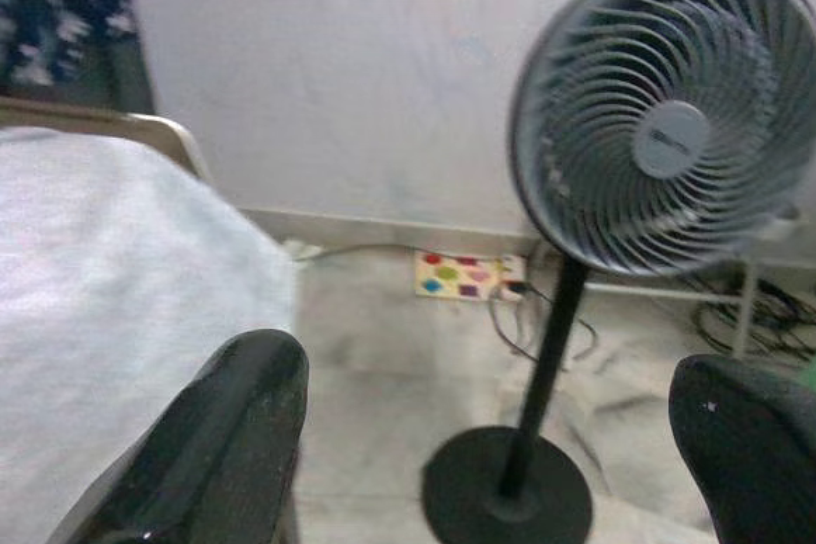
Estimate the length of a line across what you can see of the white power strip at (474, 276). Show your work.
True size ≈ 27.1 cm
Opposite edges: (415, 274), (523, 279)
Size in pixels = √((523 - 415)² + (279 - 274)²) = 108 px
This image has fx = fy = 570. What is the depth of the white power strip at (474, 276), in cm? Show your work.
Depth = focal length · true size / size in pixels = 570 · 27.1 / 108 = 143.0 cm
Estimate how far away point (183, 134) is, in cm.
29.9
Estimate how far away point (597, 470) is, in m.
1.03
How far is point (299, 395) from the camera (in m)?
0.10
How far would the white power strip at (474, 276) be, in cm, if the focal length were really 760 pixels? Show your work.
Depth = focal length · true size / size in pixels = 760 · 27.1 / 108 = 190.7 cm
